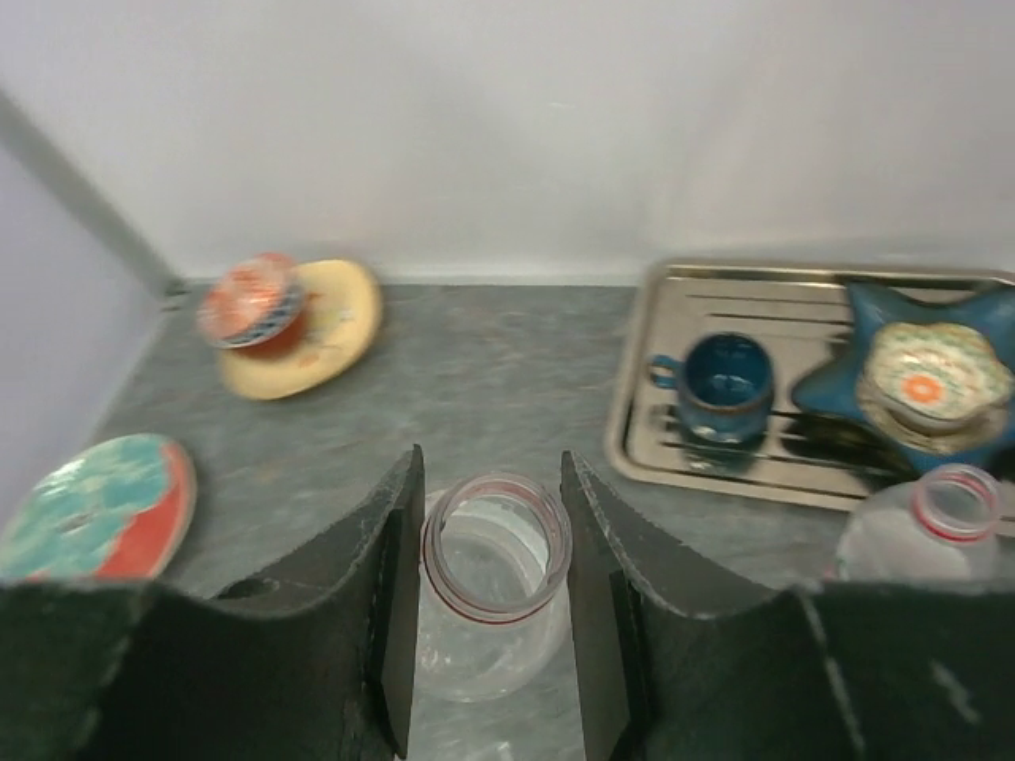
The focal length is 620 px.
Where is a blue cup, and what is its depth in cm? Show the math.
Location: (723, 384)
Opposite edges: (700, 342), (738, 441)
Size in the image = sqrt((738 - 700)^2 + (441 - 342)^2) = 106 px
Physical size ≈ 8.8 cm
Distance from the camera = focal length * physical size / size in the image = 620 * 8.8 / 106 = 51.5 cm
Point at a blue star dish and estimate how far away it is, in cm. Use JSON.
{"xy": [971, 332], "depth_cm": 48.9}
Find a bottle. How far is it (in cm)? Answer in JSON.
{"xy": [928, 527], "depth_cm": 26.9}
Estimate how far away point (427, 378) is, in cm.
65.7
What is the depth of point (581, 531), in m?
0.11
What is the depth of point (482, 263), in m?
0.72
